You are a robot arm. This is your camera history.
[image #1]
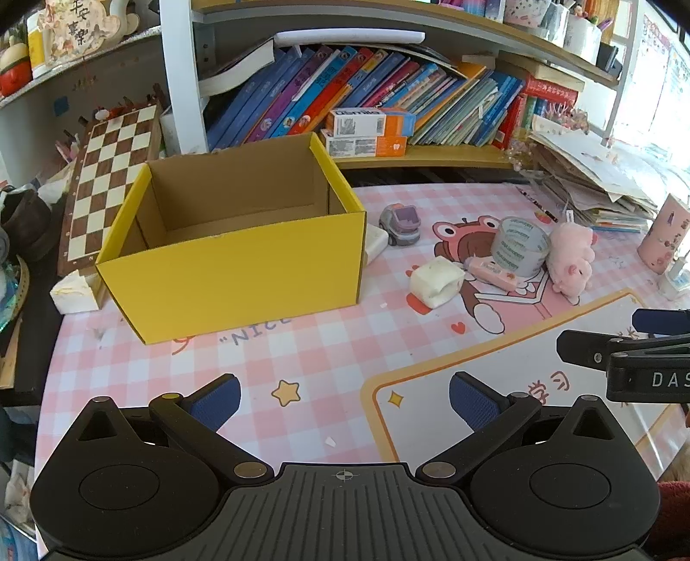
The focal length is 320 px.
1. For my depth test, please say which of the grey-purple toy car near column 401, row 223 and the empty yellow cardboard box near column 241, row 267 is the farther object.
The grey-purple toy car
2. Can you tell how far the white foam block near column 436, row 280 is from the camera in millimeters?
337mm
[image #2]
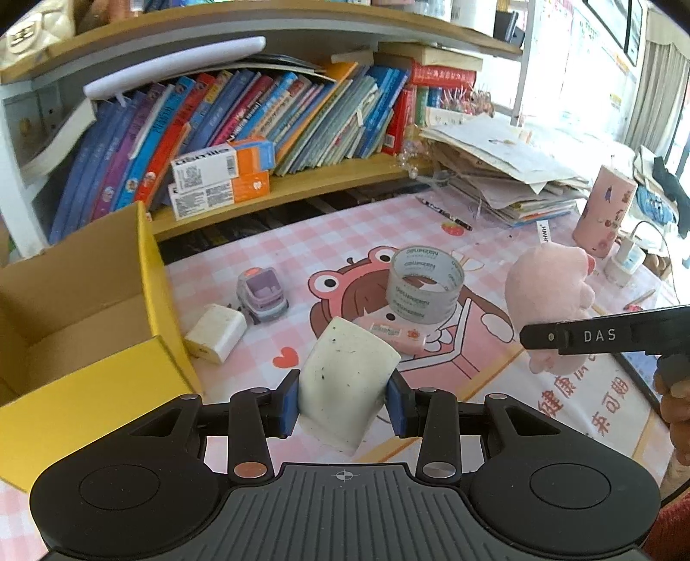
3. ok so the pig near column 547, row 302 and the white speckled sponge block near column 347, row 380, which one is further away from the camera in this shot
The pig
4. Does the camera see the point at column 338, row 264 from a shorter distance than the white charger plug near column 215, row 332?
No
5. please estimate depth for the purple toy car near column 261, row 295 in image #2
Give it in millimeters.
321mm
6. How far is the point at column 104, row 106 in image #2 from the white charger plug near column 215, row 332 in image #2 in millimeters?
354mm
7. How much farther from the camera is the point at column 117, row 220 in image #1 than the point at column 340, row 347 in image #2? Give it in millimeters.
111mm
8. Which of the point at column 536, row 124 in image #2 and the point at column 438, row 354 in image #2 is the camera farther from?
The point at column 536, row 124 in image #2
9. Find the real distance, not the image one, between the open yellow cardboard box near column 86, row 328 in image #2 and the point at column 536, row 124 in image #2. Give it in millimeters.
1572mm
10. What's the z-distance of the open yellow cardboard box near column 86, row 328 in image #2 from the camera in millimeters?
304mm
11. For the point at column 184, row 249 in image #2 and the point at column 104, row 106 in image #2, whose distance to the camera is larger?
The point at column 184, row 249 in image #2
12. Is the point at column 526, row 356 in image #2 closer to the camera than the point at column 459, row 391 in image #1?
No
